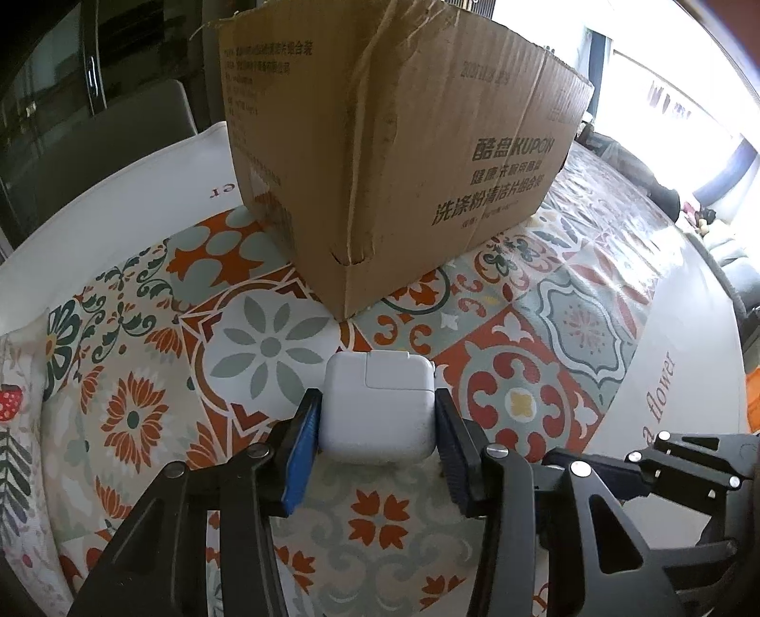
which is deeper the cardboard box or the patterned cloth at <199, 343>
The patterned cloth is further.
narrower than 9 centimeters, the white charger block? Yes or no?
yes
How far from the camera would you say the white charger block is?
Depth: 10.6 centimeters.
